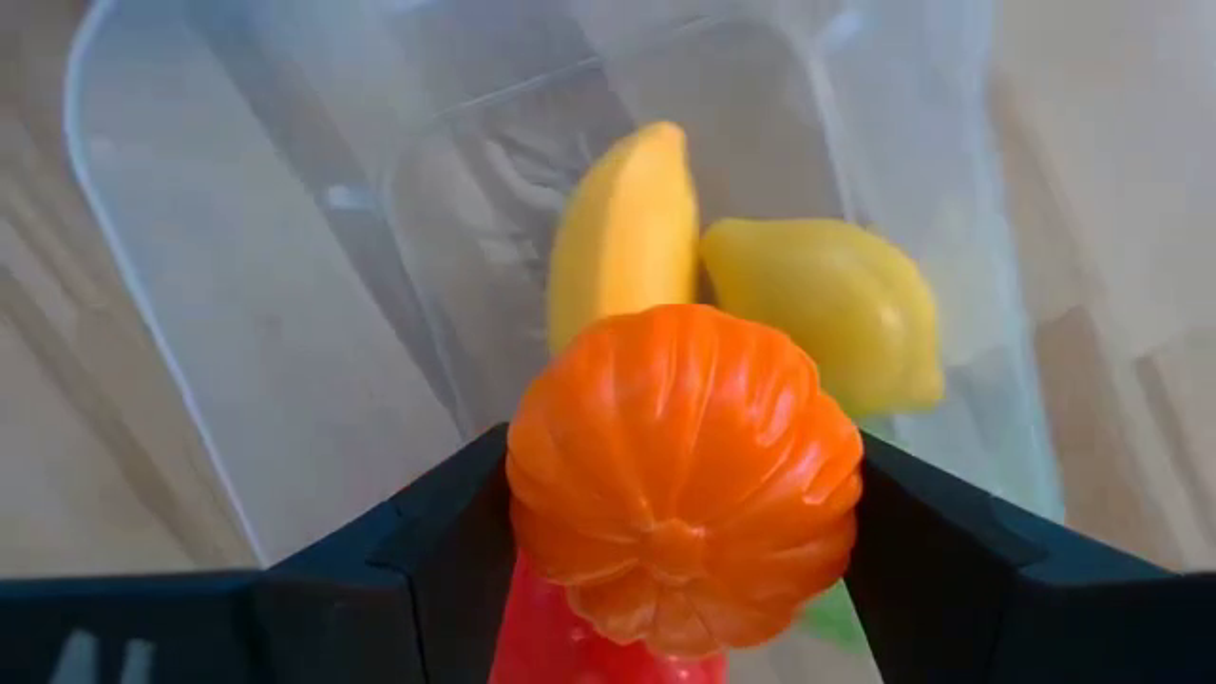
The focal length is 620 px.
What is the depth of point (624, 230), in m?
0.128
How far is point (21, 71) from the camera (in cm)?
16.9
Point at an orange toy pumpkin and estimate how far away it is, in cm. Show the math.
Position in the image: (686, 447)
Edge pixels: (566, 351), (803, 601)
Size in the image = √((803 - 566)² + (601 - 351)²) = 344 px
Real size ≈ 4.6 cm
Distance from the camera = focal length × real size / size in the image = 620 × 4.6 / 344 = 8.3 cm
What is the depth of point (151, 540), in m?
0.195
